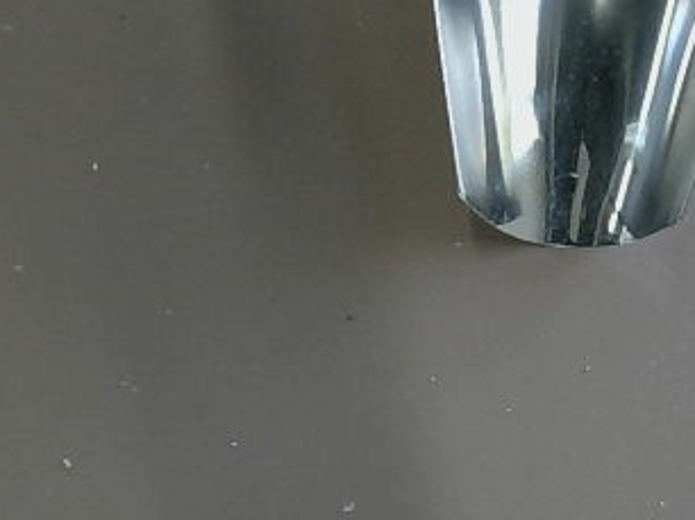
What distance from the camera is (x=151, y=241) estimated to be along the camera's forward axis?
356 millimetres

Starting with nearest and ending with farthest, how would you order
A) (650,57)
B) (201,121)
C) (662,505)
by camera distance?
1. (650,57)
2. (662,505)
3. (201,121)

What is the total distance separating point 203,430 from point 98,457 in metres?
0.037

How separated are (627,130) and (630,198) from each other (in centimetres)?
2.0

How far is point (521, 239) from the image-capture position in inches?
13.12

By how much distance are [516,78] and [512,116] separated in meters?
0.012

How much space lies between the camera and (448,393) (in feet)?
1.114

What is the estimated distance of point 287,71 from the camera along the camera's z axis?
1.134 ft

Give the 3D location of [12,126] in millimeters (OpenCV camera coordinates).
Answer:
(-109, -44, 363)

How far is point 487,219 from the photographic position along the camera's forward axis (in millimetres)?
318

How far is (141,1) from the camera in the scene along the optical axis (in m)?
0.354

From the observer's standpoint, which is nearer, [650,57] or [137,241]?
[650,57]

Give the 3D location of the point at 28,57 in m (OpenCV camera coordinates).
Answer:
(-0.103, -0.066, 0.362)

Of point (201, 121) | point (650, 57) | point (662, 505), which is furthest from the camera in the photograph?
point (201, 121)

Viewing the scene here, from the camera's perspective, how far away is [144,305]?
357 mm

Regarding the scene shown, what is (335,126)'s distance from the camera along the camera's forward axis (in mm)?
344

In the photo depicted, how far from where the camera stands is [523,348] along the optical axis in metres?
0.335

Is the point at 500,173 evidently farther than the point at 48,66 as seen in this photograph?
No

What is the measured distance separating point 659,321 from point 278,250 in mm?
126

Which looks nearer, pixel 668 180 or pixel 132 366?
pixel 668 180

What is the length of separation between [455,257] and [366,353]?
0.140 feet

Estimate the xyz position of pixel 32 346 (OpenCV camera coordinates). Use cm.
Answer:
(-10.3, 2.9, 36.5)

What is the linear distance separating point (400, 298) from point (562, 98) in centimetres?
8.3
